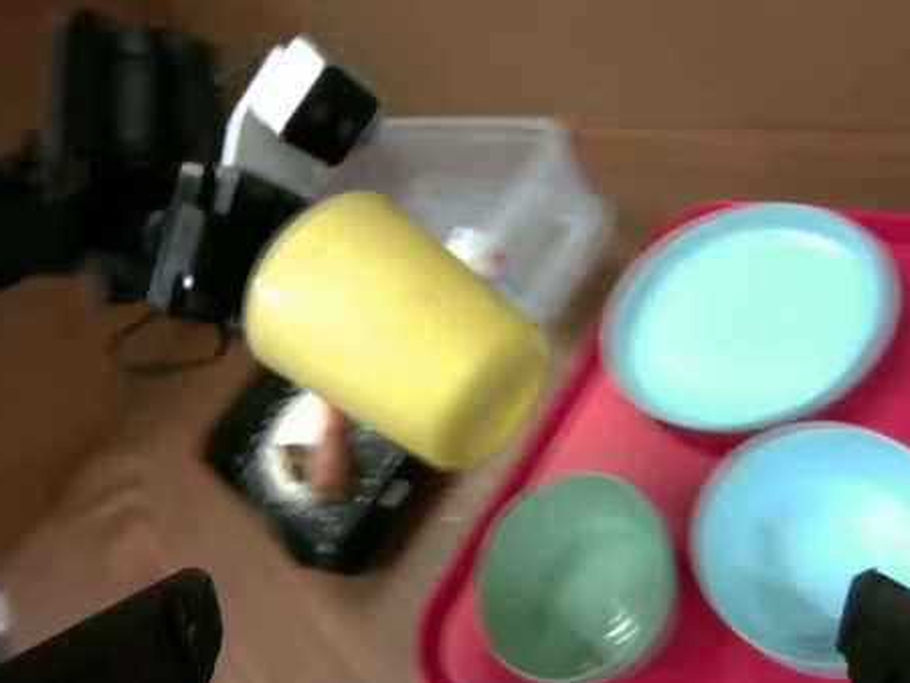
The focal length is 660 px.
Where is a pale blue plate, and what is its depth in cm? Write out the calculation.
Position in the image: (751, 312)
Endpoints: (607, 365), (893, 270)
Apparent span = sqrt((893 - 607)^2 + (365 - 270)^2) = 301 px
True span ≈ 19.1 cm
Depth = focal length * true span / apparent span = 660 * 19.1 / 301 = 41.9 cm
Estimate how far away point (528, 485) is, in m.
0.468
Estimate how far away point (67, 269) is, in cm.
29.4
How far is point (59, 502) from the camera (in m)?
0.822
